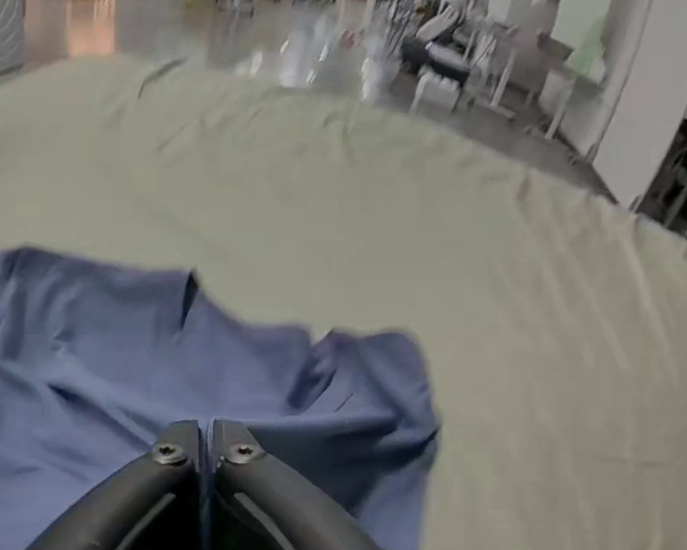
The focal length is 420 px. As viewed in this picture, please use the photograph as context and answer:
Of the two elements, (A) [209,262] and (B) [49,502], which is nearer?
(B) [49,502]

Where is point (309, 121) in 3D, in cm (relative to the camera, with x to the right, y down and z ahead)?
(-5.2, -27.6, 72.9)

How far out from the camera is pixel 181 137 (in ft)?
1.789

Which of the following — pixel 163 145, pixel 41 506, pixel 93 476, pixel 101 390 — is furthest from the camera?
pixel 163 145

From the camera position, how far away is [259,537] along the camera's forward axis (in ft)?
0.239

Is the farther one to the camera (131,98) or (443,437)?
(131,98)

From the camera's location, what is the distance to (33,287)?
10.13 inches

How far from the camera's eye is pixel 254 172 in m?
0.527

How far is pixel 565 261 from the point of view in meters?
0.627

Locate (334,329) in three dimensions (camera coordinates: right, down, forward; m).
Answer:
(-0.007, 0.047, 0.368)

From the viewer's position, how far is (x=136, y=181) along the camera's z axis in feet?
1.425

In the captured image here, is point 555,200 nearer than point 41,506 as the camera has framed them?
No

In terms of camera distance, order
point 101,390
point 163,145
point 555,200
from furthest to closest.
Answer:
1. point 555,200
2. point 163,145
3. point 101,390

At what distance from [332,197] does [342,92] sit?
258.8cm

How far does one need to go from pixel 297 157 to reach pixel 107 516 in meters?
0.578

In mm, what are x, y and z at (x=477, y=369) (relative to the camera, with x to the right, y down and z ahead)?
(130, 88, 389)

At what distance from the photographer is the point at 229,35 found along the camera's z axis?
3.579 m

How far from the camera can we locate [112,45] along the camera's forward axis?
2.699m

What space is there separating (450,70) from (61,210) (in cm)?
396.4

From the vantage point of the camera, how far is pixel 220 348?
0.298 meters

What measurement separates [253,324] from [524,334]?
305 mm

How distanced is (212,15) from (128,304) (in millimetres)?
5282

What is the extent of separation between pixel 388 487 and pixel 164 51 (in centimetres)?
344.8
